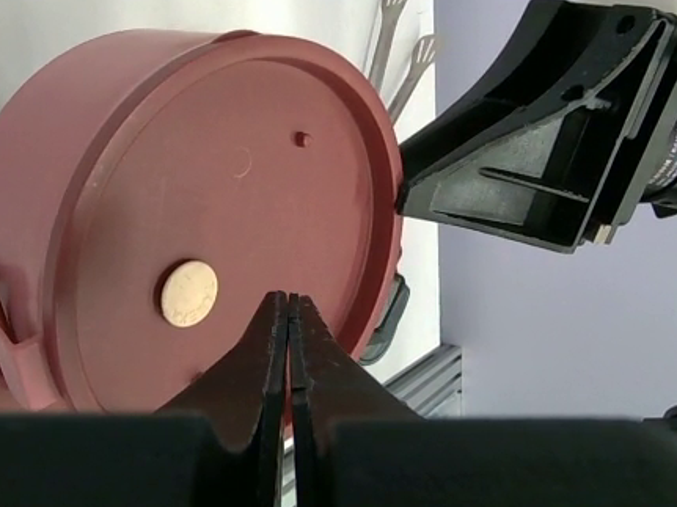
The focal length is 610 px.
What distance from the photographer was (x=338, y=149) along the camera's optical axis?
0.727 ft

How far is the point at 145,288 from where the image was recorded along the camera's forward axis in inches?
6.87

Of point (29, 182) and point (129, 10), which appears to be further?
point (129, 10)

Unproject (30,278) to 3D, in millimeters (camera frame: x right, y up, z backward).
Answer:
(-76, -6, -147)

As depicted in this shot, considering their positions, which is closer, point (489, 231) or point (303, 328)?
point (303, 328)

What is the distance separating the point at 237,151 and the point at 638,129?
167 mm

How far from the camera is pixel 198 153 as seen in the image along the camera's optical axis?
0.175 metres

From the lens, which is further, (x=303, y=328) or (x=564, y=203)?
(x=564, y=203)

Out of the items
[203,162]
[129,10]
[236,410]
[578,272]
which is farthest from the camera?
[578,272]

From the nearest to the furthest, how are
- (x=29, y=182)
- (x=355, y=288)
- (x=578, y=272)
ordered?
(x=29, y=182)
(x=355, y=288)
(x=578, y=272)

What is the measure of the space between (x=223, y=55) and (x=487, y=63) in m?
0.836

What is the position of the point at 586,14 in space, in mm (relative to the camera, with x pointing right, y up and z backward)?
(108, 105, -268)

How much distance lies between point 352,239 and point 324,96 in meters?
0.064

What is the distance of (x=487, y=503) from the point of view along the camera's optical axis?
36 millimetres

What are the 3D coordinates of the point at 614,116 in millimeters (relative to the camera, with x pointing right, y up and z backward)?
(111, 55, -251)

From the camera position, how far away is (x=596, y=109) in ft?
0.835

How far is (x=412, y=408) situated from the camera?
0.077m

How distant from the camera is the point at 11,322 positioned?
0.156 m

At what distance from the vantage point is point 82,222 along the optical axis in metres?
0.143

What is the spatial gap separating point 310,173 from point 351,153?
0.069ft

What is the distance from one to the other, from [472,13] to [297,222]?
0.813 meters

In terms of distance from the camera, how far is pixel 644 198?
0.296m

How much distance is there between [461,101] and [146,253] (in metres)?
0.170
